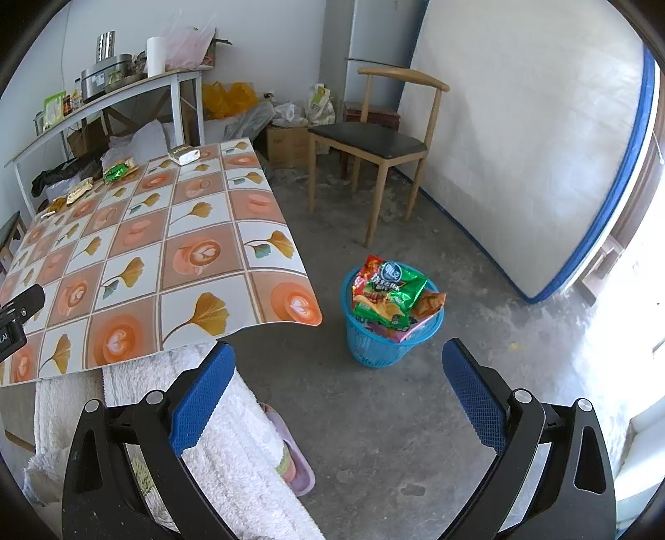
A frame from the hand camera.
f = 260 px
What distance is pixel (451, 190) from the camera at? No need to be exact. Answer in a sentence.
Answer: The camera is 1226 millimetres from pixel (451, 190).
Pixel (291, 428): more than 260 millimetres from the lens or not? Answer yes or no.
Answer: yes
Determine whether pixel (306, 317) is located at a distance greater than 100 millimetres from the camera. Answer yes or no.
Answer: yes
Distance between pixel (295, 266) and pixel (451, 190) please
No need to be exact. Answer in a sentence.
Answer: The distance is about 1228 millimetres.
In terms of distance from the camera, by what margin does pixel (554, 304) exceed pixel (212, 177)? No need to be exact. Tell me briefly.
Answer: by 529 millimetres
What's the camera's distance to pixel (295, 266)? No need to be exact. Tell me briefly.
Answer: 282 millimetres.
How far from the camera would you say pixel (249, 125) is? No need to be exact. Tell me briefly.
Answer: Maybe 1191 millimetres.
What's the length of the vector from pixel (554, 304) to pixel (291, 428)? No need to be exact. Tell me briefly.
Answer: 1268 millimetres
